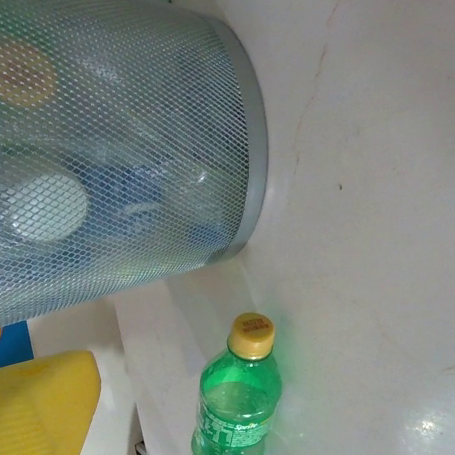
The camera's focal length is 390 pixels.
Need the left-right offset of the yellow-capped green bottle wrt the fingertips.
3.4 centimeters left
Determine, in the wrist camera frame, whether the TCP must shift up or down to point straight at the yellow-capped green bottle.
down
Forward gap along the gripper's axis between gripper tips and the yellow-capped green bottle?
12.4 centimeters
